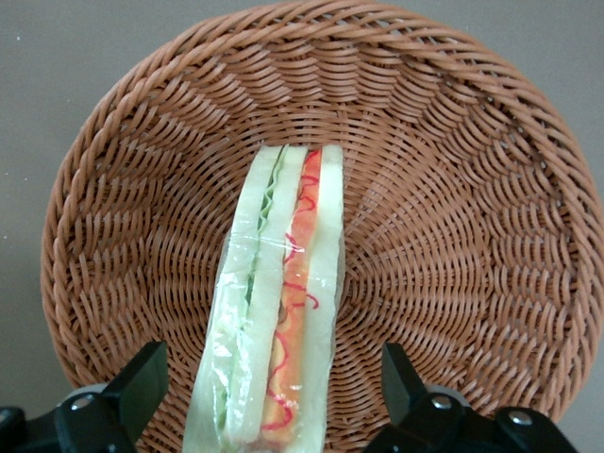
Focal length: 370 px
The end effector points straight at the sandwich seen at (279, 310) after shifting 0.2 cm to the right and 2.3 cm up.
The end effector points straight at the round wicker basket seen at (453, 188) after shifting 10.1 cm to the right and 6.8 cm up.
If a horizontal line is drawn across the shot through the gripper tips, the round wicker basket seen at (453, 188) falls above it.
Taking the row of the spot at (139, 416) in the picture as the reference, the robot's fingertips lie above it.
